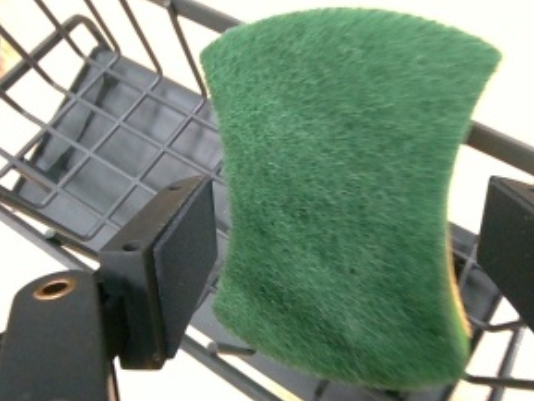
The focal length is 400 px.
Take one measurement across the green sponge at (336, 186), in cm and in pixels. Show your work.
Physical size ~ 9.9 cm
Endpoints: (318, 375), (354, 10)
Size in pixels = sqrt((354 - 318)**2 + (375 - 10)**2) = 367 px
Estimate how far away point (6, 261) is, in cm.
20.6
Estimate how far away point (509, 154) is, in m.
0.11
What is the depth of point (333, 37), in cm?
9.3
